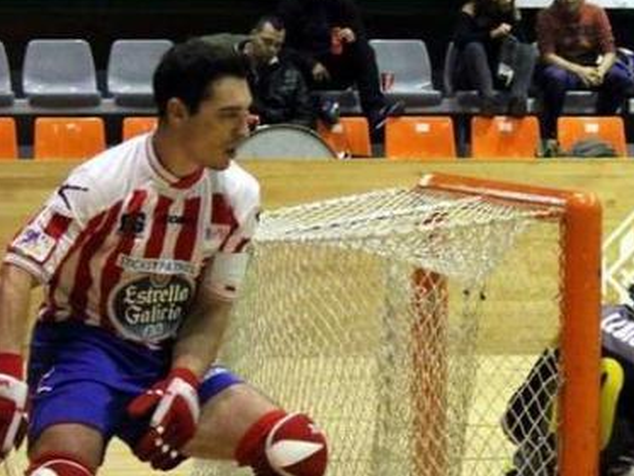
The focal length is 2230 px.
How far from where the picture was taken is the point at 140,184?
5.41 meters

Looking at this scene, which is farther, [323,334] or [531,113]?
[531,113]

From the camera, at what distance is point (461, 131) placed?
1692cm

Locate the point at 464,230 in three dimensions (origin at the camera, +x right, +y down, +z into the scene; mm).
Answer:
(396, -21, 5967)

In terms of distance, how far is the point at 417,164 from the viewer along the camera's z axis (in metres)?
15.1

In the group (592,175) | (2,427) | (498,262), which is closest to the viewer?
(2,427)

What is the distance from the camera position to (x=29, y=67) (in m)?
16.9

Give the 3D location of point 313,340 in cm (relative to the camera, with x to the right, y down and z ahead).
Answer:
(-1, 30, 646)

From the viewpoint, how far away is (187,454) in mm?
5457

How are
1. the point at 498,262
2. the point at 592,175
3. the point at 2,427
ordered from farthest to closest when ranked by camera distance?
the point at 592,175
the point at 498,262
the point at 2,427

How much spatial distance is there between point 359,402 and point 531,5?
38.4ft

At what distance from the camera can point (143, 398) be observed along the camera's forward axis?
5231 millimetres

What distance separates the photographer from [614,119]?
1636 centimetres

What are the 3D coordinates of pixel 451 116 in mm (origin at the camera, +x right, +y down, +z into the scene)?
(1012, -917, 16830)

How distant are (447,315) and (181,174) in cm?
95

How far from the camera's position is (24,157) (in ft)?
54.6

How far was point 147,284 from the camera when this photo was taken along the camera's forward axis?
552 centimetres

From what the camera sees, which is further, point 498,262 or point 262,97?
point 262,97

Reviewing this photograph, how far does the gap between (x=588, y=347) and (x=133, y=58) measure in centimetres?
1172

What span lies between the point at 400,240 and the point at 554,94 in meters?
10.4

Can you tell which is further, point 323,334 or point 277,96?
point 277,96

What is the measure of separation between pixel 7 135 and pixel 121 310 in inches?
417

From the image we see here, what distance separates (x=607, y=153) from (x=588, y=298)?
1004 cm
